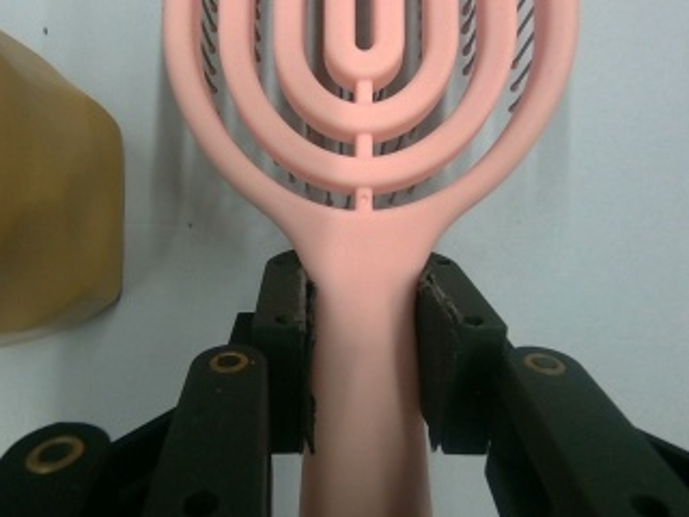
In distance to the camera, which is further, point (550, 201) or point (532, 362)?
point (550, 201)

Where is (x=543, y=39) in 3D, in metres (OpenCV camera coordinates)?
(0.031, -0.034, 0.075)

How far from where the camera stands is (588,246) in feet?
0.383

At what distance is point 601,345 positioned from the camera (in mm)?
114

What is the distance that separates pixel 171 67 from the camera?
75mm

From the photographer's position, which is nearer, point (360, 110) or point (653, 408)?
point (360, 110)

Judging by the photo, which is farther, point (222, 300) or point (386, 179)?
point (222, 300)

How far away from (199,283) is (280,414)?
2.38 inches

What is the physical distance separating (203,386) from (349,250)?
0.032 meters

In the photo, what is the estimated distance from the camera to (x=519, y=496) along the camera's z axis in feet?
0.201

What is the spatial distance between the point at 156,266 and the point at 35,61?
0.053m

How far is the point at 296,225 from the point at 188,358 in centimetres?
6.0

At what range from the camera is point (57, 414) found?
11.8 centimetres

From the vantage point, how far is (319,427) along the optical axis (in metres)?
0.074

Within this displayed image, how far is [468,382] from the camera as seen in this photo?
0.067 meters

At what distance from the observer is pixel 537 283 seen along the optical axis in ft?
0.382

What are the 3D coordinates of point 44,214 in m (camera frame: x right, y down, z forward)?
(-0.055, -0.008, 0.083)
